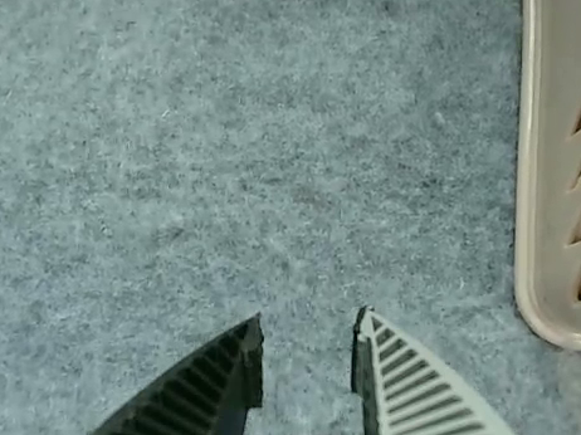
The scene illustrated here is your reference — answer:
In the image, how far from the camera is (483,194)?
186 millimetres

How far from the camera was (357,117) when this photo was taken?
0.19 metres

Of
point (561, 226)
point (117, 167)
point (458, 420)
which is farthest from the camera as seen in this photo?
point (117, 167)

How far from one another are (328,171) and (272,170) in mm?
19

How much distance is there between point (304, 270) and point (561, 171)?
0.264 ft

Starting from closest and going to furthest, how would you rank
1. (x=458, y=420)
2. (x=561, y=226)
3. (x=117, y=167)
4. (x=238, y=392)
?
(x=458, y=420) < (x=238, y=392) < (x=561, y=226) < (x=117, y=167)

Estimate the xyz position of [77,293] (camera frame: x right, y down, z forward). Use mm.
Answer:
(-67, 24, 178)

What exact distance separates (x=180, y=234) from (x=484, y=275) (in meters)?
0.10

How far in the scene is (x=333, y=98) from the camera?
0.19m

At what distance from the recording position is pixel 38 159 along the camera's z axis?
0.19 meters

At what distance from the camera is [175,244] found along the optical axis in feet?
0.60

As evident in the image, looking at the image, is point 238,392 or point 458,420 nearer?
point 458,420

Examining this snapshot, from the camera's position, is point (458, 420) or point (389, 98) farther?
point (389, 98)

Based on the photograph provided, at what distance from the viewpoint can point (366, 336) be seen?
0.12 m

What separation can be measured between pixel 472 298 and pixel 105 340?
0.12 meters

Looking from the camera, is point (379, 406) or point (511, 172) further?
point (511, 172)

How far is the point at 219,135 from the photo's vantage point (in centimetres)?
19.1

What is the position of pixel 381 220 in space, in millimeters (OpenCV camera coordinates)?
(30, 1, 184)

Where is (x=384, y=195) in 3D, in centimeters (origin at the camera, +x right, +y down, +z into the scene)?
(3.1, -0.7, 18.6)

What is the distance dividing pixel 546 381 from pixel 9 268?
171 millimetres

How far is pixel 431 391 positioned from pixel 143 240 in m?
0.11

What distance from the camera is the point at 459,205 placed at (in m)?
0.18

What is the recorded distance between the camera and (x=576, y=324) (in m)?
0.16
